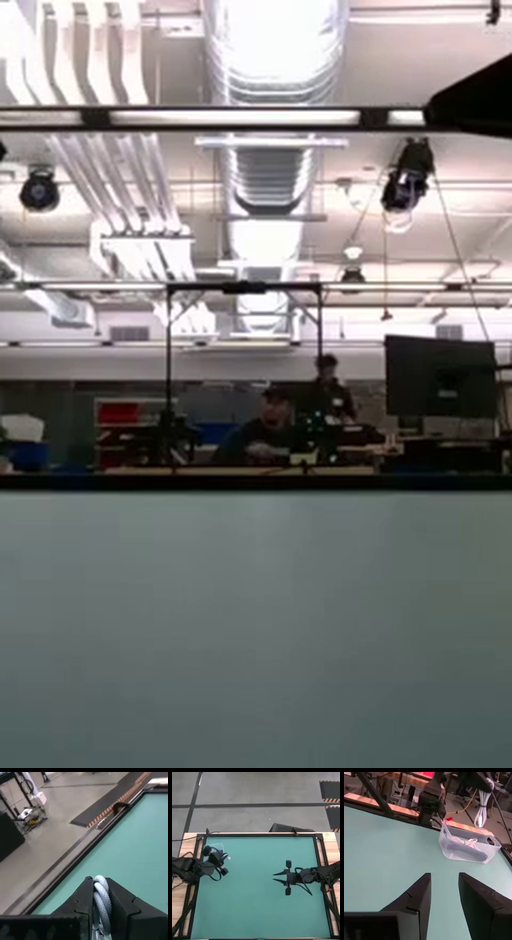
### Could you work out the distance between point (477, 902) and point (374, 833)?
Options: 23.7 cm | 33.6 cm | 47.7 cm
47.7 cm

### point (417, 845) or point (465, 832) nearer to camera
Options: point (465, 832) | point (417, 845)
point (417, 845)

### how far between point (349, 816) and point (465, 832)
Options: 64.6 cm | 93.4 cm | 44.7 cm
44.7 cm

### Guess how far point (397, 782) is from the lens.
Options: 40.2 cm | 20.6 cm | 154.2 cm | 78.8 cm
154.2 cm

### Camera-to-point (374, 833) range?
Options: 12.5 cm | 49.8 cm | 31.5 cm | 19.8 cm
49.8 cm

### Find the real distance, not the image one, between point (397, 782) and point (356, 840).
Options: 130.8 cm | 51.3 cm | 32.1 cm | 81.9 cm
130.8 cm

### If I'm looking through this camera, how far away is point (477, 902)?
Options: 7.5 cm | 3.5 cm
7.5 cm

